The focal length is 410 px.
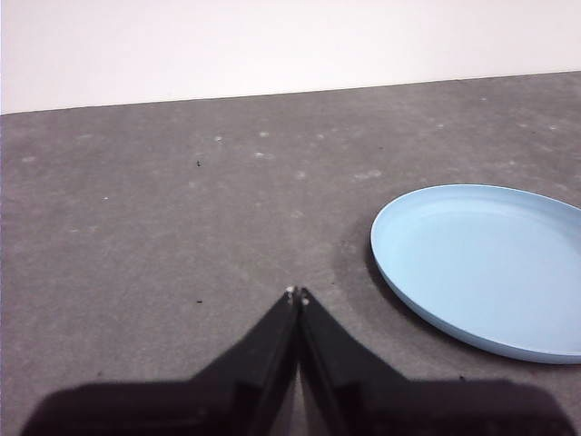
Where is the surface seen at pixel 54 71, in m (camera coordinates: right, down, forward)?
(-0.394, -0.239, 0.670)

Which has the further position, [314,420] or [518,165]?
[518,165]

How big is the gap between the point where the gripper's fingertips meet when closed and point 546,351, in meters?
0.179

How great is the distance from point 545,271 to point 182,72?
2.057 ft

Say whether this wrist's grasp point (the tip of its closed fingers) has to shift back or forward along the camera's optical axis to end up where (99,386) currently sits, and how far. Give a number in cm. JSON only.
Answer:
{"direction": "back", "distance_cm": 7.6}

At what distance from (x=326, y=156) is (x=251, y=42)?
318 mm

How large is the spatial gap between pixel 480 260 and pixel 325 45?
54.6 cm

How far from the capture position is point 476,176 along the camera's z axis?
47.2 cm

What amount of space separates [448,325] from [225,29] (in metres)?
0.623

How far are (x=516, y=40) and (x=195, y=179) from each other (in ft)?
2.355

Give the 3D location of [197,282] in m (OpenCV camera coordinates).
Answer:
(-0.078, 0.049, 0.321)

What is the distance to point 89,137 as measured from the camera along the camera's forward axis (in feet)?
1.925

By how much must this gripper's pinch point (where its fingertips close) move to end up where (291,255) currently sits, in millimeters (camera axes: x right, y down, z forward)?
(-5, 5, 217)

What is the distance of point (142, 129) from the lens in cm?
61.5

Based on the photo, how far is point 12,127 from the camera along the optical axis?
0.622 meters

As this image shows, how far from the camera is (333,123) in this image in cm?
62.6

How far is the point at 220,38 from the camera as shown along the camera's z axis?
702mm

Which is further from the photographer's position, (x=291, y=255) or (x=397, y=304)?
(x=291, y=255)

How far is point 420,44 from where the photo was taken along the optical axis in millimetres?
782

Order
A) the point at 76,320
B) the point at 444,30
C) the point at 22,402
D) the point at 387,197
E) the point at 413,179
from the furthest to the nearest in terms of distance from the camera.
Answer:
the point at 444,30
the point at 413,179
the point at 387,197
the point at 76,320
the point at 22,402

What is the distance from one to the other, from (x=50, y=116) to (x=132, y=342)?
54.8 centimetres

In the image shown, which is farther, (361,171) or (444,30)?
(444,30)

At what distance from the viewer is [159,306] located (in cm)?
29.9

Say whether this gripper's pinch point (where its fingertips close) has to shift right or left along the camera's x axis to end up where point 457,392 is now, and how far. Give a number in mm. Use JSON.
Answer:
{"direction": "right", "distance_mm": 21}

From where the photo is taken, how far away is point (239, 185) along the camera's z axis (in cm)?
45.9

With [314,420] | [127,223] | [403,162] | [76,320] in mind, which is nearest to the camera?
[314,420]

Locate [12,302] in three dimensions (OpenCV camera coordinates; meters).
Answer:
(-0.209, 0.061, 0.303)
